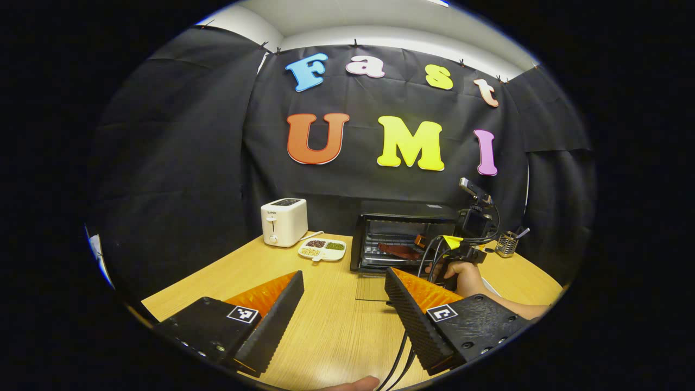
What's nearer the camera in this picture, the table seen at column 331, row 326 or pixel column 227, row 207?
Answer: Of pixel column 227, row 207 and the table seen at column 331, row 326, the one nearer the lens is the table seen at column 331, row 326.
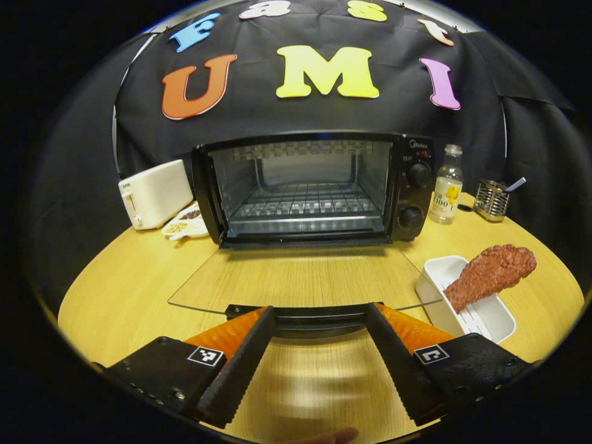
What's nearer the camera in this picture, the bottle seen at column 448, row 185 or the black electric oven seen at column 312, row 185?
Answer: Of the black electric oven seen at column 312, row 185 and the bottle seen at column 448, row 185, the one nearer the lens is the bottle.
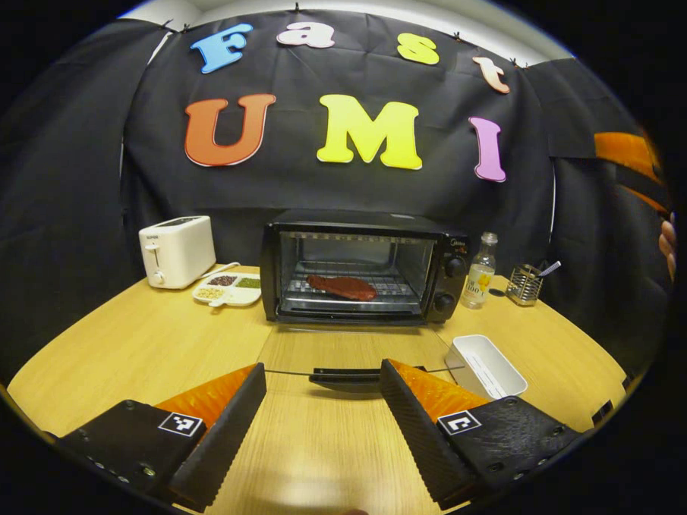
What's nearer the camera in this picture, the white toaster seen at column 176, row 251 or the white rectangular tray seen at column 485, row 365?
Answer: Of the white rectangular tray seen at column 485, row 365 and the white toaster seen at column 176, row 251, the one nearer the lens is the white rectangular tray.
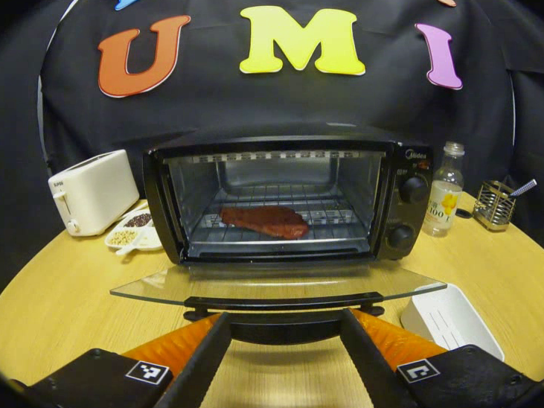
What's nearer the camera in this picture, the electric oven seen at column 290, row 199 or pixel column 290, row 142?
Answer: Of pixel column 290, row 142 and the electric oven seen at column 290, row 199, the one nearer the lens is pixel column 290, row 142.
